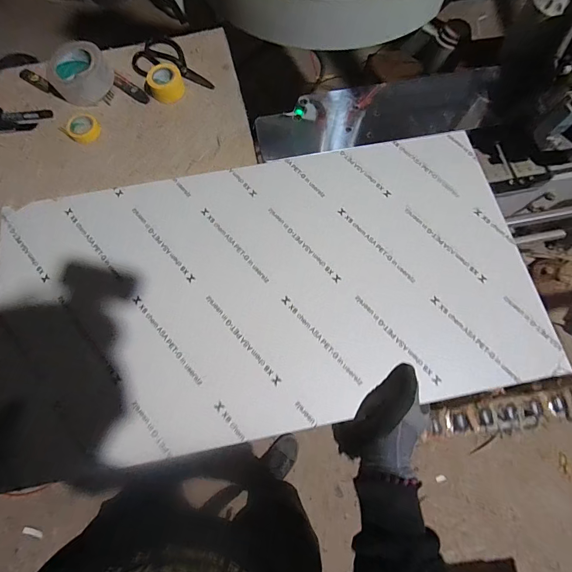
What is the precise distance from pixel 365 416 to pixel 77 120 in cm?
74.4

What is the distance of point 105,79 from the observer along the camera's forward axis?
657mm

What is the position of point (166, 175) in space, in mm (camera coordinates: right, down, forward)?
(-220, -204, 609)

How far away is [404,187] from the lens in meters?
0.600

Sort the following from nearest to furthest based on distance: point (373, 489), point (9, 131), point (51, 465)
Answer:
1. point (373, 489)
2. point (51, 465)
3. point (9, 131)

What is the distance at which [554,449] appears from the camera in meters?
1.462

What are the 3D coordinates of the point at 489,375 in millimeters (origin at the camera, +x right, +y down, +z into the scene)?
(300, 132, 513)

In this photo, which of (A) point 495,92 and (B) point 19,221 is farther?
(A) point 495,92

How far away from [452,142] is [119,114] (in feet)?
2.118

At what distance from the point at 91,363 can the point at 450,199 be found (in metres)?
0.648

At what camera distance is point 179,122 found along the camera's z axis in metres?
0.654

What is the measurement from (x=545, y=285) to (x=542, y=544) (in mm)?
1093

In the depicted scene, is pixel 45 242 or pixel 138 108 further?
pixel 138 108

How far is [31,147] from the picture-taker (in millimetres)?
629

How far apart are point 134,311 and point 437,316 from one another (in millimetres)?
474

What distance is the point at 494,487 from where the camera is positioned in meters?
1.388

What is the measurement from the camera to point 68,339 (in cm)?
50.3

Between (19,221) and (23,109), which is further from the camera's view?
(23,109)

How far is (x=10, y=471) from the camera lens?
1.435 ft

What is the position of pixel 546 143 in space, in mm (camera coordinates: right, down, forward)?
(422, -232, 559)

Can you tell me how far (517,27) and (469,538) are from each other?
165.4 cm

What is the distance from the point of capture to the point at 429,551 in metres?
0.386

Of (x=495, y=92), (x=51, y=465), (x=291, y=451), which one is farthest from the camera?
(x=291, y=451)
